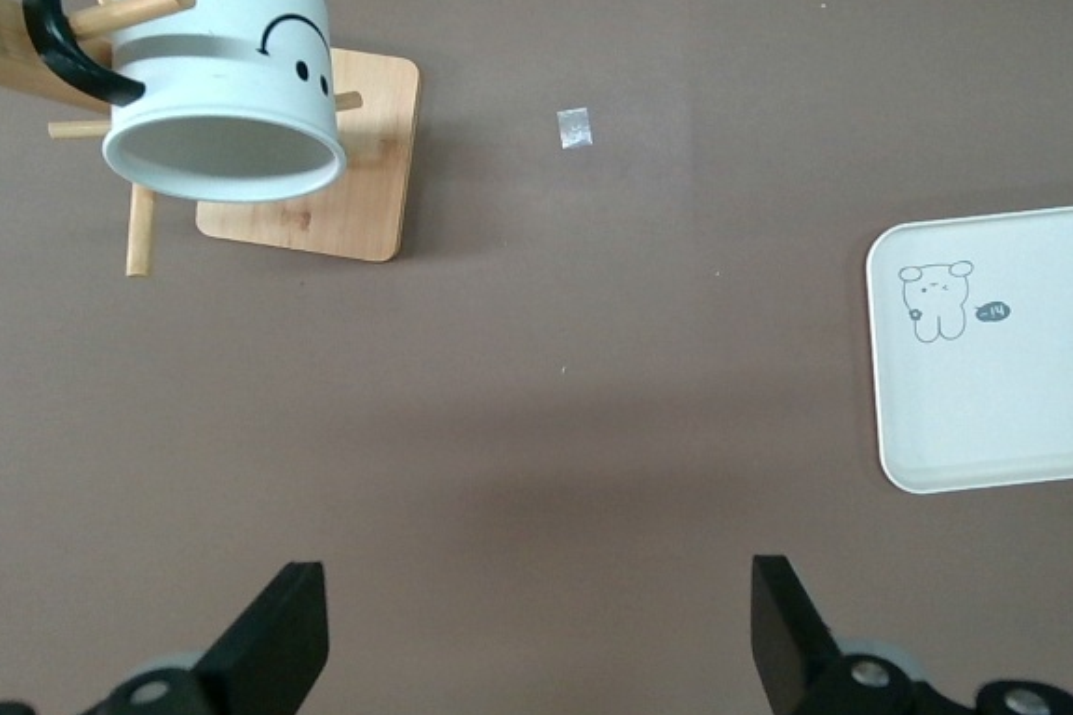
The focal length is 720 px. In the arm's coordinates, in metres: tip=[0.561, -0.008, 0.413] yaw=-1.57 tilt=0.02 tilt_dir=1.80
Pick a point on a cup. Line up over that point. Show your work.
Cup: at (244, 56)
Where the gripper would land: (586, 331)
Error right in the image: about -0.126 m
Error up in the image: about 0.151 m
Image right, in the arm's axes = (cos(yaw), sin(yaw)) = (cos(-1.57), sin(-1.57)) = (0.001, -1.000)
Image up, in the arm's axes = (-sin(yaw), cos(yaw)) = (1.000, 0.001)
Move = error right * image right + error up * image up = -0.126 * (0.001, -1.000) + 0.151 * (1.000, 0.001) = (0.151, 0.126) m
Goal = tip + move = (0.561, -0.008) + (0.151, 0.126) = (0.712, 0.118) m
Distance to move = sqrt(0.151^2 + 0.126^2) = 0.197 m
Lined up before the move (within 0.02 m)? 0.197 >= 0.02, so no
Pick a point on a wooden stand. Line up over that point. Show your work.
Wooden stand: at (146, 10)
Where the gripper would land: (586, 331)
Error right in the image: about -0.138 m
Error up in the image: about 0.157 m
Image right, in the arm's axes = (cos(yaw), sin(yaw)) = (cos(-1.57), sin(-1.57)) = (0.001, -1.000)
Image up, in the arm's axes = (-sin(yaw), cos(yaw)) = (1.000, 0.001)
Move = error right * image right + error up * image up = -0.138 * (0.001, -1.000) + 0.157 * (1.000, 0.001) = (0.157, 0.138) m
Goal = tip + move = (0.561, -0.008) + (0.157, 0.138) = (0.718, 0.130) m
Distance to move = sqrt(0.157^2 + 0.138^2) = 0.209 m
Lined up before the move (within 0.02 m)? 0.209 >= 0.02, so no
